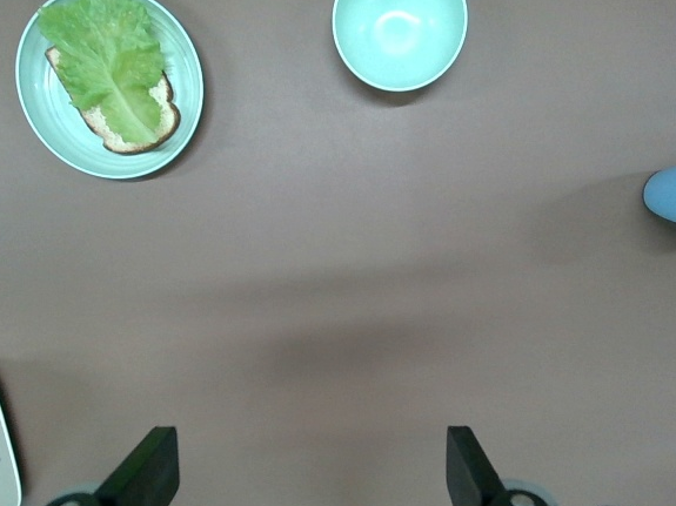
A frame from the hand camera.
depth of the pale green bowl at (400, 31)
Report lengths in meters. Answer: 0.502
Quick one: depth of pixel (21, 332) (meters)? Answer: 0.561
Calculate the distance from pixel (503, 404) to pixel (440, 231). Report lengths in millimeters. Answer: 242
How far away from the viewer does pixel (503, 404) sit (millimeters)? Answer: 579
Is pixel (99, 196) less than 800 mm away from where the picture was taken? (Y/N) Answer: Y
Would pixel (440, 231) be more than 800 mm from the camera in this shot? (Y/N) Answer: N
